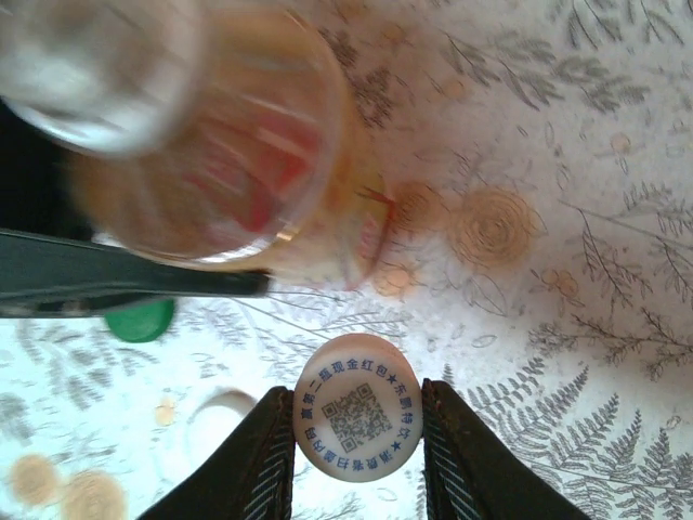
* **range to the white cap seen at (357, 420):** 9 centimeters
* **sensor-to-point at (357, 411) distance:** 9 centimeters
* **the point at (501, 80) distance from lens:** 22 centimeters
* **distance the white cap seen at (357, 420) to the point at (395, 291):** 14 centimeters
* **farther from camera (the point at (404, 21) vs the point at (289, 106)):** The point at (404, 21)
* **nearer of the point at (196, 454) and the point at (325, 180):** The point at (325, 180)
